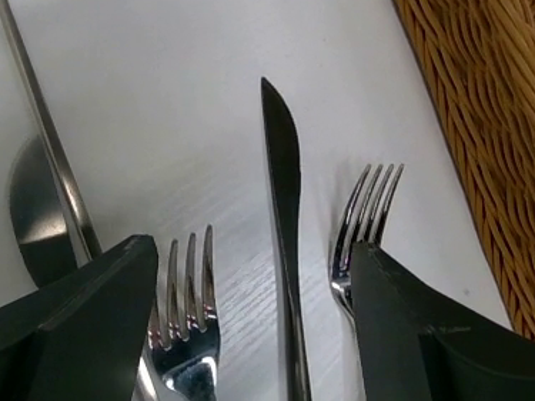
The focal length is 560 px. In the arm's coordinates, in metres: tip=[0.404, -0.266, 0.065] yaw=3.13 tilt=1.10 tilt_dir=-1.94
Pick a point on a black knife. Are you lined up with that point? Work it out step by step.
Black knife: at (281, 144)
Where the gripper would land, going straight down: (172, 250)
Gap right in the image ≈ 0.044 m
Gap up in the image ≈ 0.041 m
Image right, in the arm's axes = (cos(yaw), sin(yaw)) = (cos(3.13), sin(3.13)) = (-1.000, 0.012)
Image up, in the arm's axes = (-sin(yaw), cos(yaw)) = (-0.012, -1.000)
Move = gap right × image right + gap up × image up = 0.044 × (-1.000, 0.012) + 0.041 × (-0.012, -1.000) = (-0.044, -0.040) m
Target = tip + move = (0.404, -0.266) + (-0.044, -0.040) = (0.360, -0.306) m
Length of the move = √((-0.044)² + (-0.040)²) = 0.059 m
Lined up (within 0.02 m)? 0.059 ≥ 0.02, so no
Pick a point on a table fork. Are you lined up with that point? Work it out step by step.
Table fork: at (183, 333)
Where the gripper would land, going straight down: (172, 250)
Gap right in the image ≈ 0.005 m
Gap up in the image ≈ -0.029 m
Image right, in the arm's axes = (cos(yaw), sin(yaw)) = (cos(3.13), sin(3.13)) = (-1.000, 0.012)
Image up, in the arm's axes = (-sin(yaw), cos(yaw)) = (-0.012, -1.000)
Move = gap right × image right + gap up × image up = 0.005 × (-1.000, 0.012) + (-0.029) × (-0.012, -1.000) = (-0.005, 0.029) m
Target = tip + move = (0.404, -0.266) + (-0.005, 0.029) = (0.399, -0.237) m
Length of the move = √((-0.005)² + 0.029²) = 0.029 m
Lined up (within 0.02 m)? 0.029 ≥ 0.02, so no
